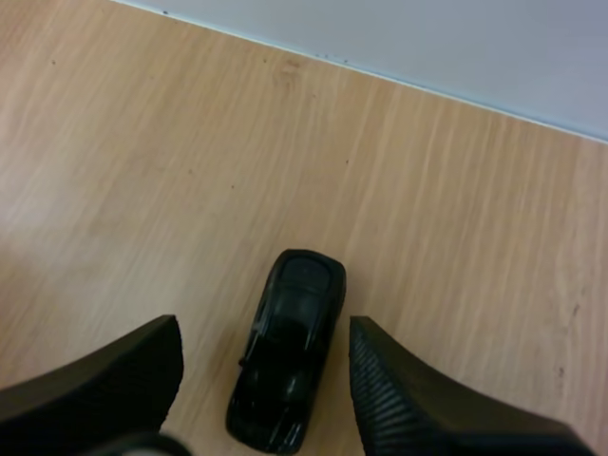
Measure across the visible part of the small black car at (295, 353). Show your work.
Actual span ≈ 2.6 cm
Endpoints: (248, 340), (324, 362)
Span in pixels = √((324 − 248)² + (362 − 340)²) = 79 px
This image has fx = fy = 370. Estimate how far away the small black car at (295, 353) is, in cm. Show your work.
Distance from the camera = focal length × actual span / span in pixels = 370 × 2.6 / 79 = 12.2 cm
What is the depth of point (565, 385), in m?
0.13
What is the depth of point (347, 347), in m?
0.14
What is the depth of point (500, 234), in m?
0.14
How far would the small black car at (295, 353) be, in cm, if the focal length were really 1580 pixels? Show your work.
Distance from the camera = focal length × actual span / span in pixels = 1580 × 2.6 / 79 = 52.0 cm
